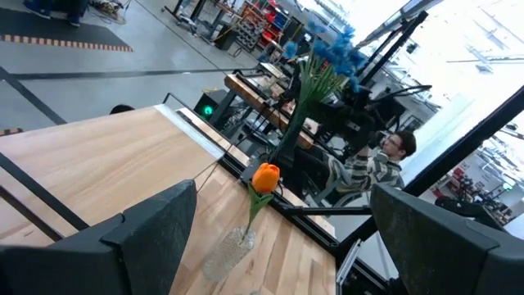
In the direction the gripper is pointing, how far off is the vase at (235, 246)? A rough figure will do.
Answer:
Approximately 32 centimeters
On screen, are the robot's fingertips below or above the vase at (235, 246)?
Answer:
Above
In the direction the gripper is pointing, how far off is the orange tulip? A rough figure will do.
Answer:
Approximately 24 centimeters
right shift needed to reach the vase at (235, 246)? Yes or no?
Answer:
No
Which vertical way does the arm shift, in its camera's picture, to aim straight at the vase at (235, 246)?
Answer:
Down
